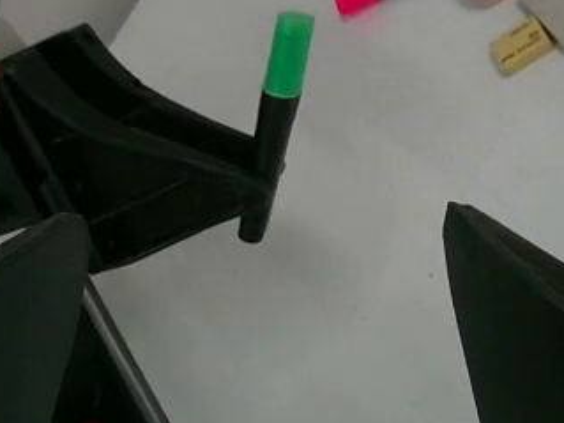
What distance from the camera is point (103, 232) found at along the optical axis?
1.003 ft

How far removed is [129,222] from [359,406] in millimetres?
208

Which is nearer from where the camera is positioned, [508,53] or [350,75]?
[508,53]

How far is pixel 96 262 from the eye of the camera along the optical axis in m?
0.309

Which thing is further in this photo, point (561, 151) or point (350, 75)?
point (350, 75)

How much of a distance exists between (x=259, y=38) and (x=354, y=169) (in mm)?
166

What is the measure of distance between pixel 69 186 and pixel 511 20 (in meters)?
0.293

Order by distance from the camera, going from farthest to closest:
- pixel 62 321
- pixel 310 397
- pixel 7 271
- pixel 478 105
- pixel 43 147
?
pixel 310 397
pixel 478 105
pixel 43 147
pixel 62 321
pixel 7 271

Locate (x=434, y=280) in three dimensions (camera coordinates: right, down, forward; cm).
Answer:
(9.1, 4.1, 42.5)

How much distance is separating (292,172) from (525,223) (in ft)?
0.600

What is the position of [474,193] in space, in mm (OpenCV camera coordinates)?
(116, -11, 421)

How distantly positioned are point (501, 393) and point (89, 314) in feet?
1.780

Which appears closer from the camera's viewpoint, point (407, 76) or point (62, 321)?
point (62, 321)

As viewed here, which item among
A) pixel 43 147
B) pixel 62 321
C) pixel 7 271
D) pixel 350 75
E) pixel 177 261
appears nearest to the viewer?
pixel 7 271

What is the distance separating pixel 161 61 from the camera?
2.167 feet

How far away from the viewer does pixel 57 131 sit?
28.6 centimetres

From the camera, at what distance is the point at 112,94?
1.054ft

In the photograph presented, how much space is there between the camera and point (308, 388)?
1.529ft

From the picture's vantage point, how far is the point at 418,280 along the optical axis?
432 mm

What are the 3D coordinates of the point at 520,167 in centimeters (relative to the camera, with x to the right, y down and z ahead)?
(13.9, -2.6, 40.5)

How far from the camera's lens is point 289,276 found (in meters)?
0.498

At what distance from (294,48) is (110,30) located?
546 millimetres

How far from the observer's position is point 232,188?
0.988 feet
